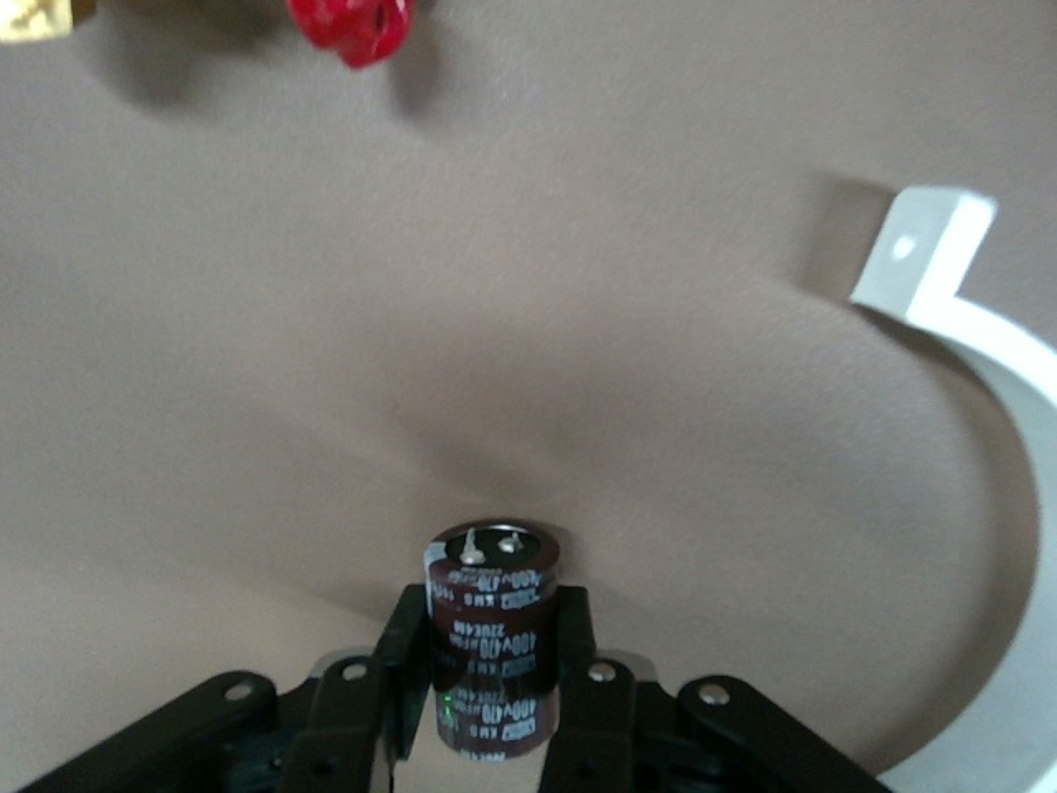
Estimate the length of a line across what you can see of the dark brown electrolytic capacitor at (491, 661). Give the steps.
Physical size: about 5.3 cm
Edge pixels: (491, 519), (491, 760)
Size in pixels = 760 - 519 = 241 px
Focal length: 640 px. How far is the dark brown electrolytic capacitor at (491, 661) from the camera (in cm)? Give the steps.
Depth = focal length * physical size / size in pixels = 640 * 5.3 / 241 = 14.1 cm
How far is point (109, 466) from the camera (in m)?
0.158
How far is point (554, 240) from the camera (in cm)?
14.2
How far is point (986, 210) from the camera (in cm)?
11.8
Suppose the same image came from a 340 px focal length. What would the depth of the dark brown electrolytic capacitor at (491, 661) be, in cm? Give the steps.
Depth = focal length * physical size / size in pixels = 340 * 5.3 / 241 = 7.5 cm
